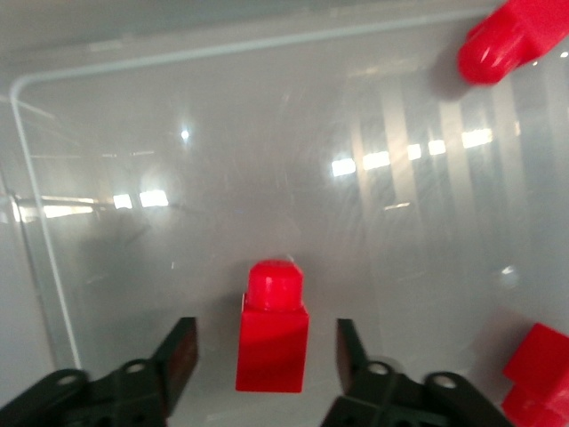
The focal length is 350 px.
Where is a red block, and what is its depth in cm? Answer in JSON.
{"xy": [273, 337], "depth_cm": 15.3}
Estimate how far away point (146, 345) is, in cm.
18.6
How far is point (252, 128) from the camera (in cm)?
18.3
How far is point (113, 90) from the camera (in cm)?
17.6
